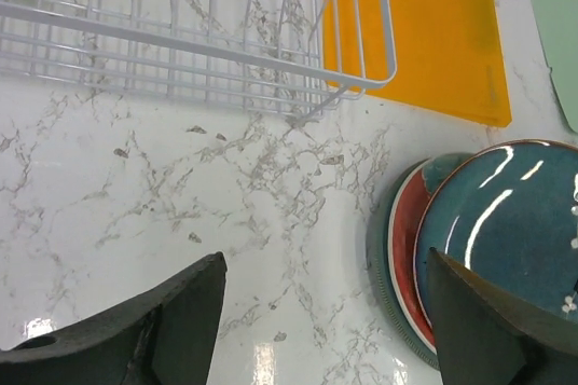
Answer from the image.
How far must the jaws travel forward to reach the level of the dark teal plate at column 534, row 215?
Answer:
Around 16.6 cm.
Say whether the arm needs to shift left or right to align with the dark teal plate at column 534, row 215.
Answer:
Right.
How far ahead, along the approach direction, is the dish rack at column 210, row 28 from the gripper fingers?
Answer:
Around 28.6 cm.
